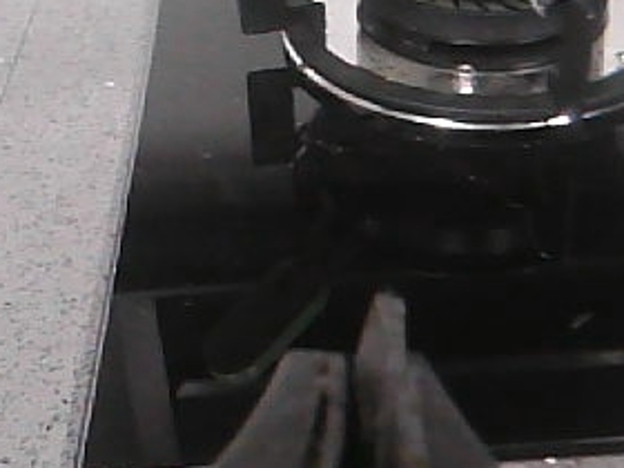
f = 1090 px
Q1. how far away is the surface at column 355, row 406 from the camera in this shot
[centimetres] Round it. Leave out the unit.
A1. 12

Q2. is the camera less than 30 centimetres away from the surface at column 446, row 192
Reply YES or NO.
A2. NO

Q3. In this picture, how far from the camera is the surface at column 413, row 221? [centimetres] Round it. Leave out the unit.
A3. 38

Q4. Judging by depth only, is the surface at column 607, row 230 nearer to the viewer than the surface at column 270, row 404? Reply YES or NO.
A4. NO

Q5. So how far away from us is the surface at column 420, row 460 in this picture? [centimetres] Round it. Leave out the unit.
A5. 9

